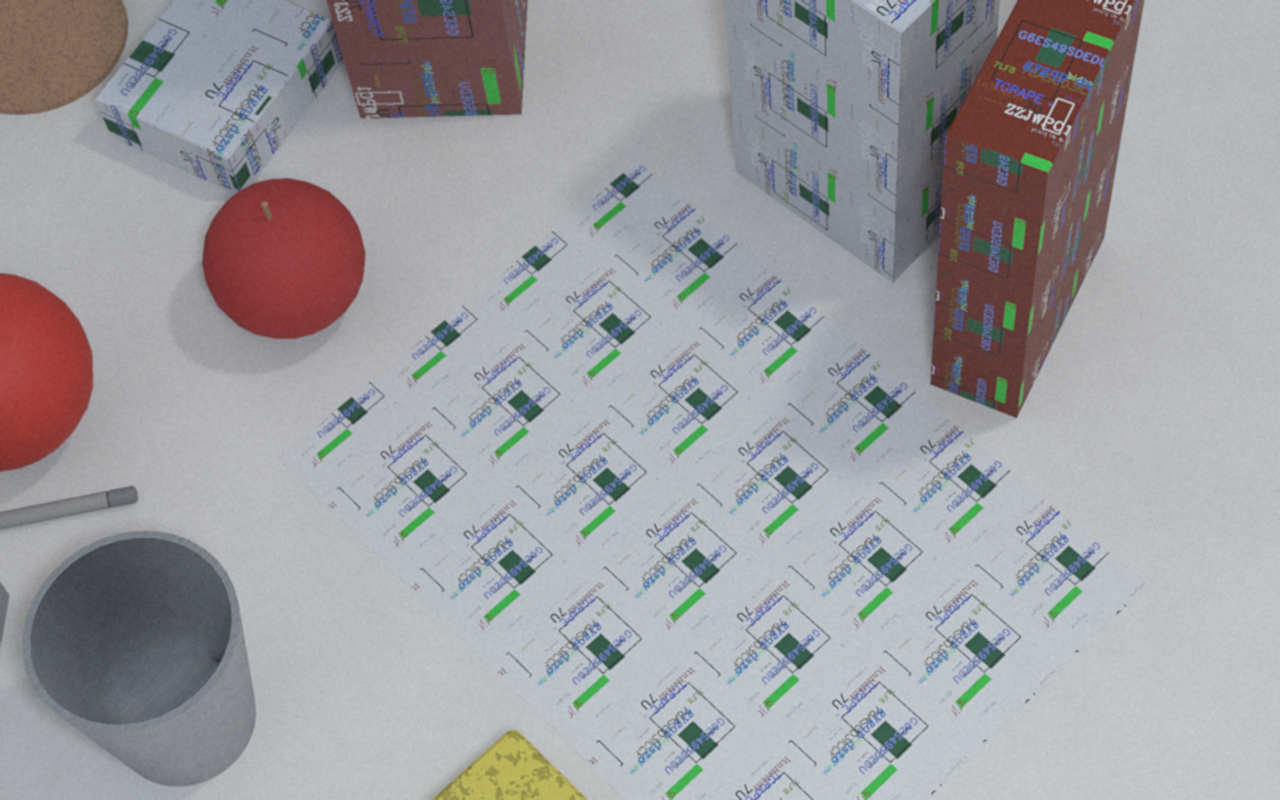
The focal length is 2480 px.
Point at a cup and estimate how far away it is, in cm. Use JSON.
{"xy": [145, 655], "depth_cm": 99.2}
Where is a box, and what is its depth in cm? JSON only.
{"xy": [221, 85], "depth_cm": 110.8}
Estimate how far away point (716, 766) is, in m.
0.966
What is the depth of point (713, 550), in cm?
101.2
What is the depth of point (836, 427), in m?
1.036
